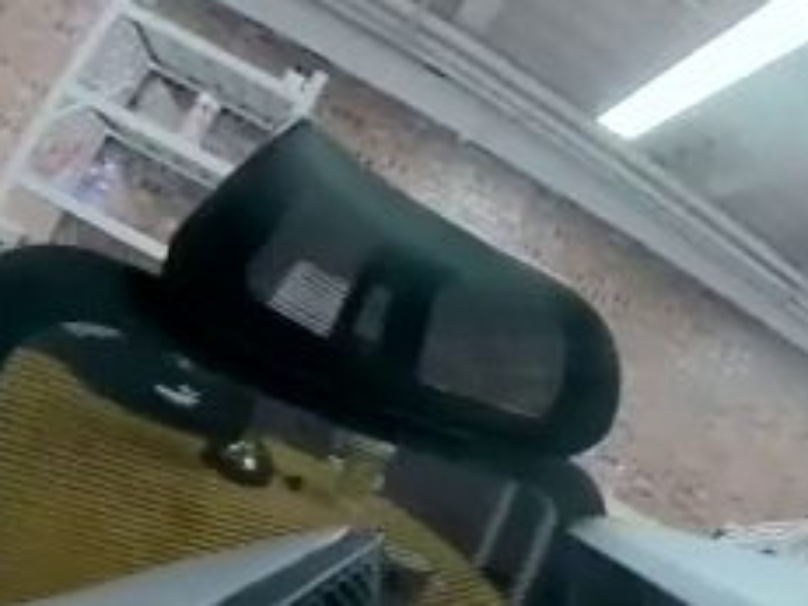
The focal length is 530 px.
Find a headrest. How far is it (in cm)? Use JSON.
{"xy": [337, 292], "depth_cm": 33.3}
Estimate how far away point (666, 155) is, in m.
3.330
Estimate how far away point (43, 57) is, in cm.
245.6
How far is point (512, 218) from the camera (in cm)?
319.6
